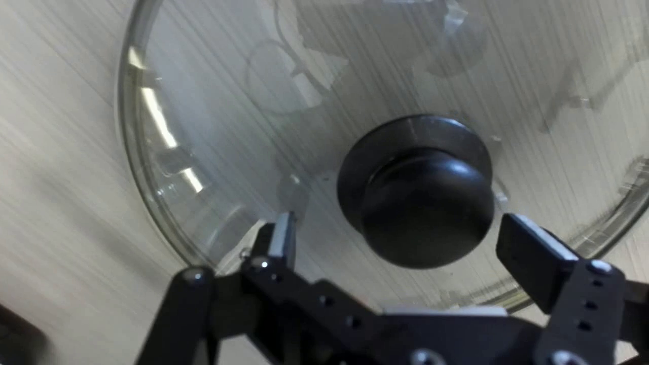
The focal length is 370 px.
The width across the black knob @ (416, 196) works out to sixty-four millimetres.
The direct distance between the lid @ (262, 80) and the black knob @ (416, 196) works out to eighty millimetres.
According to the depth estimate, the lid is one hundred fifty-eight millimetres from the camera.
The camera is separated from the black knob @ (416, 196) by one hundred forty-three millimetres.
